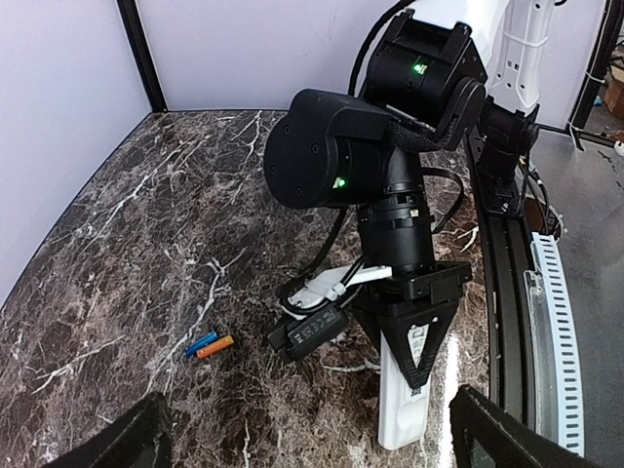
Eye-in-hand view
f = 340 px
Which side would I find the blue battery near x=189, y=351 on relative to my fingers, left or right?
Left
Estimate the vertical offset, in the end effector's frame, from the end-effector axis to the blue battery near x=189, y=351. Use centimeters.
Down: 16.7 centimeters
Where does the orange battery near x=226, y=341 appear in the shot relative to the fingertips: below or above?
Above
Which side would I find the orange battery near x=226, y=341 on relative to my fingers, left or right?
Left
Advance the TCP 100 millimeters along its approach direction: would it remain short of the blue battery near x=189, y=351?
Yes
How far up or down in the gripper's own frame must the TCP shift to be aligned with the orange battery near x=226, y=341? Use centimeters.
Down: 15.8 centimeters
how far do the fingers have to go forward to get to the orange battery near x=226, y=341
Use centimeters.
20.5 centimeters
